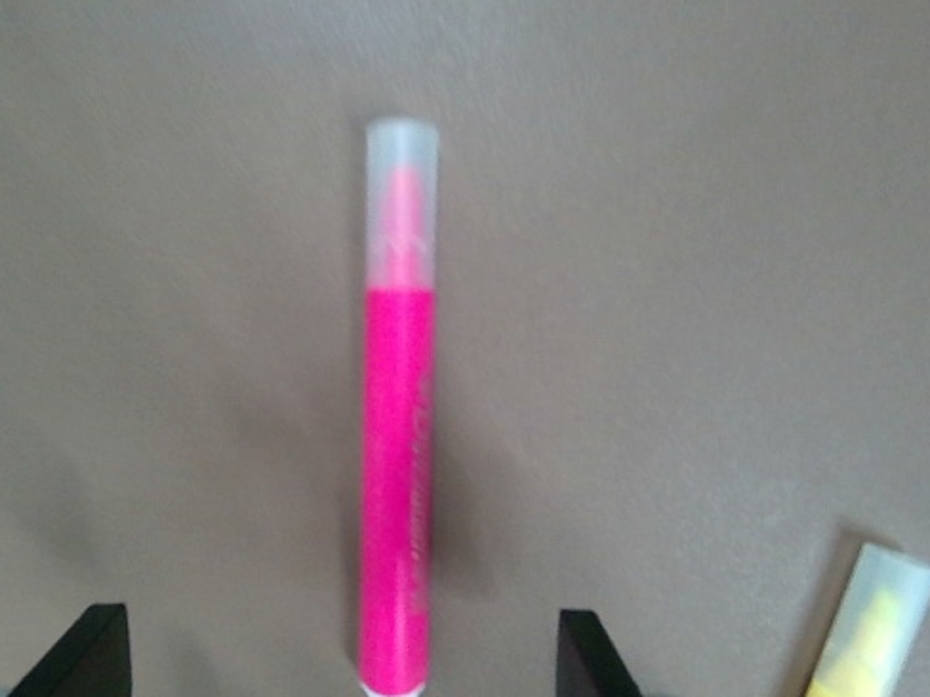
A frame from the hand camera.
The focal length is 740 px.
Does the straight-line distance between the gripper's fingertips and the magenta-pink pen at (x=399, y=499) exceed 1.3 cm? True or false? -> True
In image coordinates, is the magenta-pink pen at (x=399, y=499) located right or left of the yellow pen at (x=862, y=650)? -> Left
Toward the yellow pen at (x=862, y=650) in the image: is the magenta-pink pen at (x=399, y=499) moved up or down? -> Down
